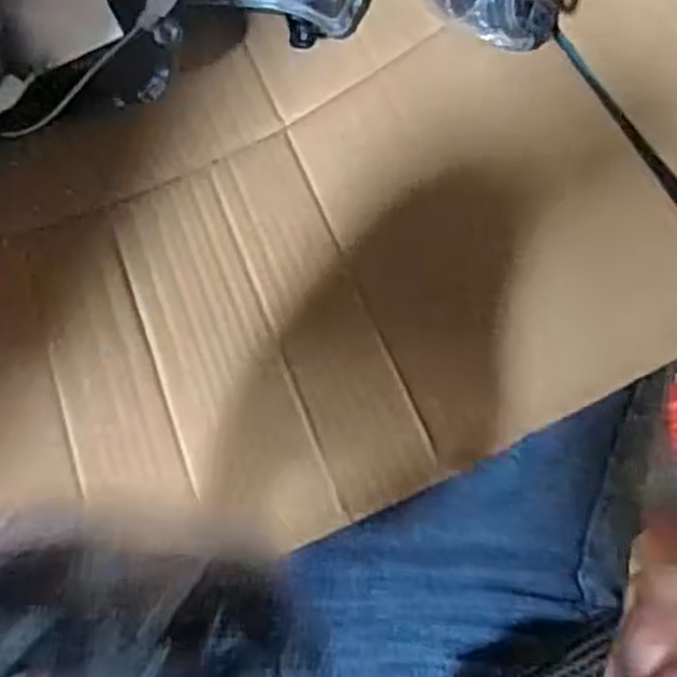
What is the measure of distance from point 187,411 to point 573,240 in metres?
0.208

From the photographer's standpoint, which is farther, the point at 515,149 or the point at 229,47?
the point at 229,47

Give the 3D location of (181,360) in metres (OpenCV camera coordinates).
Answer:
(-0.082, 0.010, 0.453)

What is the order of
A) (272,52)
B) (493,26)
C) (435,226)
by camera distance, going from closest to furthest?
(493,26) < (435,226) < (272,52)

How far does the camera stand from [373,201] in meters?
0.457

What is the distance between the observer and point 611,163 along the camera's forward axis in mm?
391

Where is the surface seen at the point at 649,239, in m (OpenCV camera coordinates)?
(0.139, -0.045, 0.382)

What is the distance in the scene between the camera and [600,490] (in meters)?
0.421

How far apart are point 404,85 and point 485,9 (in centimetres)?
8.1

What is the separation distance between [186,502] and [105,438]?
0.053 m

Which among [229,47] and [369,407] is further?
[229,47]

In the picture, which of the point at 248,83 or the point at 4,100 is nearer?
the point at 4,100

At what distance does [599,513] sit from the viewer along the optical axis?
0.421m

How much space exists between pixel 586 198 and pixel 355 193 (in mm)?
126

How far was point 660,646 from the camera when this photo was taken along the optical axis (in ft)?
0.521

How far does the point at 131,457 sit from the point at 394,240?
171 millimetres

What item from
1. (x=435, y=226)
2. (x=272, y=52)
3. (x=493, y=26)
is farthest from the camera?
(x=272, y=52)

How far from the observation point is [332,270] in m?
0.455

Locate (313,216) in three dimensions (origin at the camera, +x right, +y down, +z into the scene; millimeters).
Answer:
(-14, -68, 466)

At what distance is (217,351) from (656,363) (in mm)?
213

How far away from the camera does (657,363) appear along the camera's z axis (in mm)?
378

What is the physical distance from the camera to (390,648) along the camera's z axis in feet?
1.231

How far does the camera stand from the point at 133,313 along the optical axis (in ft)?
1.523
